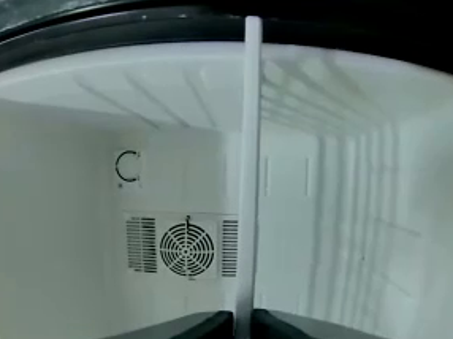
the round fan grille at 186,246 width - 83 mm
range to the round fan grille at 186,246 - 345 mm
